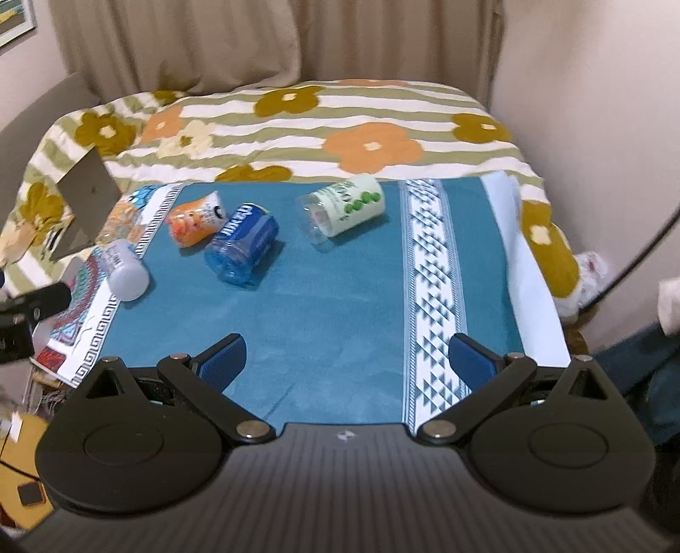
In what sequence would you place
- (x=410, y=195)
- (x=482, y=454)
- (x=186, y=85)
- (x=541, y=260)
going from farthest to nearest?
(x=186, y=85) > (x=541, y=260) > (x=410, y=195) > (x=482, y=454)

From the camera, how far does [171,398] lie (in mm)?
77

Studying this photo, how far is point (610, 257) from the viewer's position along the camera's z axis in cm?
60.9

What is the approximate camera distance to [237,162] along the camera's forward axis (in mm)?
888

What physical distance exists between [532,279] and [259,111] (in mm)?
1090

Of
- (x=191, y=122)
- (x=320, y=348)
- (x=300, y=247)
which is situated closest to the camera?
(x=320, y=348)

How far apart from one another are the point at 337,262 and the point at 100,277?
38.3 centimetres

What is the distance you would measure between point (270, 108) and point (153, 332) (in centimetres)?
97.7

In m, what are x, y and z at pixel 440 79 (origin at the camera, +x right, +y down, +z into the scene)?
(0.461, -0.875, 1.304)

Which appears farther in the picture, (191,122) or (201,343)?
(191,122)

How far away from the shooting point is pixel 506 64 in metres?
1.016

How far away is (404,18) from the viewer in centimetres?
107.8

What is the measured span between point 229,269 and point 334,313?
0.135 meters

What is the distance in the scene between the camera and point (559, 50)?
652 millimetres

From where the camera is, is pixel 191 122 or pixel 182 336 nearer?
pixel 182 336

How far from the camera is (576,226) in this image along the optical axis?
75.9 centimetres

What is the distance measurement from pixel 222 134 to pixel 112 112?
0.713 m

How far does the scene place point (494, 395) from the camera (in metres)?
0.067

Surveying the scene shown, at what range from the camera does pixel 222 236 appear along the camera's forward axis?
1.149 feet

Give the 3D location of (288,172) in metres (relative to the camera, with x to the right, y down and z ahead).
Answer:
(-0.151, -0.240, 0.829)

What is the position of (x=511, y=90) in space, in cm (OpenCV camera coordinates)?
(68.3, -70.1, 103.4)

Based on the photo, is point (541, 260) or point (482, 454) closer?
point (482, 454)

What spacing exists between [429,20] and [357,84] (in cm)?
48.4
